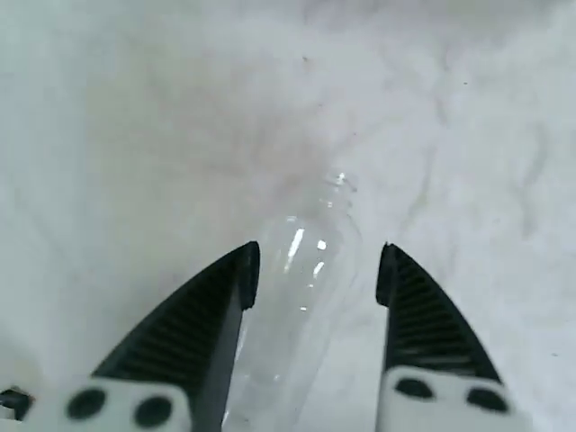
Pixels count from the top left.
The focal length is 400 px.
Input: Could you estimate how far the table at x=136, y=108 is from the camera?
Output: The table at x=136, y=108 sits about 18.0 centimetres away.
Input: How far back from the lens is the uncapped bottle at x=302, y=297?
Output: 18.4 centimetres from the camera.
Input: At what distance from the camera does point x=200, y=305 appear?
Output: 10.6 centimetres or so.
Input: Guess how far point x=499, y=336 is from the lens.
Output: Estimated at 17.3 centimetres.
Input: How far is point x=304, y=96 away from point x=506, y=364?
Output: That's roughly 14.3 centimetres.
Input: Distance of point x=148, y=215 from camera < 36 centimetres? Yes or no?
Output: yes
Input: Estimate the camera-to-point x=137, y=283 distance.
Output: The camera is 19.6 centimetres from point x=137, y=283.
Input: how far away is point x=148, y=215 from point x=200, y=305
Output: They're about 9.7 centimetres apart.
